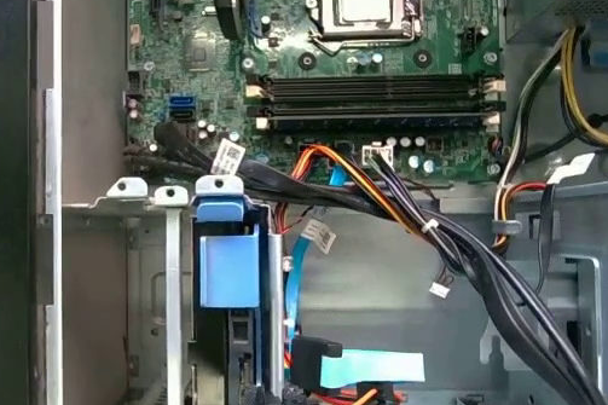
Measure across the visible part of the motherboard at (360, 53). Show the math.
Real span ≈ 24.2 cm
Edge pixels: (128, 53), (499, 53)
Span in the image = 499 - 128 = 371 px
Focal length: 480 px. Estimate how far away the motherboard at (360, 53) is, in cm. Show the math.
Depth = focal length * real span / span in the image = 480 * 24.2 / 371 = 31.3 cm
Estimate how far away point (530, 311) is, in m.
0.222
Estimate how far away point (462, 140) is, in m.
0.307
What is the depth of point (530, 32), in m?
0.300
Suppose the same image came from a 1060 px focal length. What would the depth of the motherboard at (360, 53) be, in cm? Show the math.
Depth = focal length * real span / span in the image = 1060 * 24.2 / 371 = 69.1 cm
